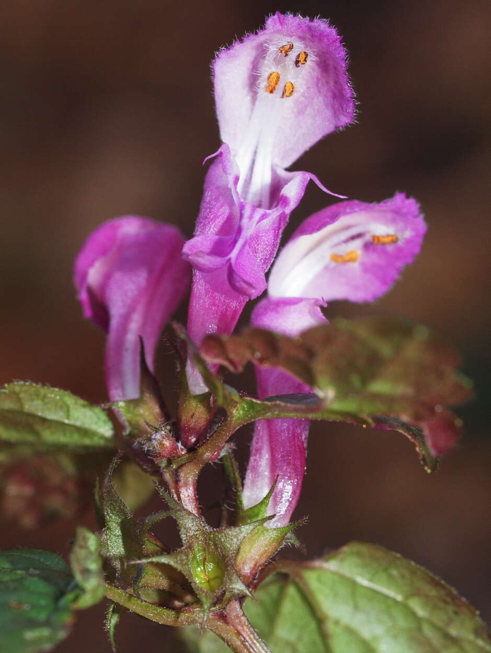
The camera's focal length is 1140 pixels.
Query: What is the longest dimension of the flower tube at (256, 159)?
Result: 2.5 cm.
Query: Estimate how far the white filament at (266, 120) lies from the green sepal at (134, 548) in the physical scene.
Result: 2.9 cm.
